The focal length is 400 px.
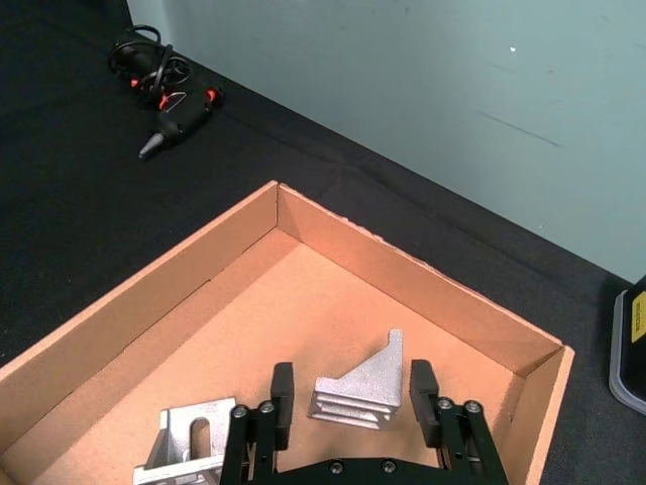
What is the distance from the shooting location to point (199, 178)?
0.319 m

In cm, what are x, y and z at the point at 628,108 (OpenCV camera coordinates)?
(35.3, -15.6, 45.5)

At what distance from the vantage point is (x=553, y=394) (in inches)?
7.23

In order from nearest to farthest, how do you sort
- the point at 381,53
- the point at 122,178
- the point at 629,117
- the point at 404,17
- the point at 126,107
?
the point at 122,178 → the point at 126,107 → the point at 629,117 → the point at 404,17 → the point at 381,53

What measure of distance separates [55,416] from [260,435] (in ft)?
0.407

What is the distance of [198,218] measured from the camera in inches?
11.40

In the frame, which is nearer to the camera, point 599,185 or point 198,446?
point 198,446

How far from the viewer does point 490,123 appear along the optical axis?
0.563m

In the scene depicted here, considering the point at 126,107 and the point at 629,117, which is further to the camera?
the point at 629,117

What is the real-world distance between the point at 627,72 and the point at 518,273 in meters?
0.324

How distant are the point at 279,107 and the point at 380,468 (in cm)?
36.7

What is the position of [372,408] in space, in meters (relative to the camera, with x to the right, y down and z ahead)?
(0.023, 0.074, 0.177)

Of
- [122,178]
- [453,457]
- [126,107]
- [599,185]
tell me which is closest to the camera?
[453,457]

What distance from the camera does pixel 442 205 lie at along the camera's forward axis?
1.085 ft

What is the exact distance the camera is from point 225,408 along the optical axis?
0.194 metres

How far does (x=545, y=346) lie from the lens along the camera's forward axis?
0.693 ft

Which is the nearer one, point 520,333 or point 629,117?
point 520,333

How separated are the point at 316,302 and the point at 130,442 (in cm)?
12.1

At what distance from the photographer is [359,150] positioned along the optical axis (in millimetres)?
370

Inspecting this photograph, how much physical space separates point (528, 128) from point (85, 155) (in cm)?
52.5

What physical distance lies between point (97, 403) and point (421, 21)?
0.579m

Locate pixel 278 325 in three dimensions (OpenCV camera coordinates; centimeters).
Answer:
(-2.6, 4.9, 23.4)

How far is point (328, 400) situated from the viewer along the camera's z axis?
0.178 m
